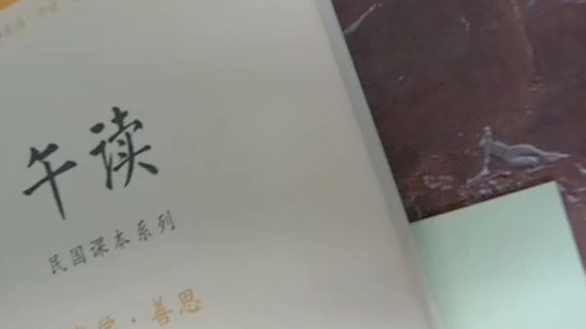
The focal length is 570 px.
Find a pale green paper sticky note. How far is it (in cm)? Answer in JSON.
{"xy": [501, 262], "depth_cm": 15.7}
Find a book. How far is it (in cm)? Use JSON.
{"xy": [139, 208], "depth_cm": 17.6}
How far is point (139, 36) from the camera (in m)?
0.177
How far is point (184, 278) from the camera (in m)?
0.173
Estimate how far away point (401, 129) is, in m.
0.166
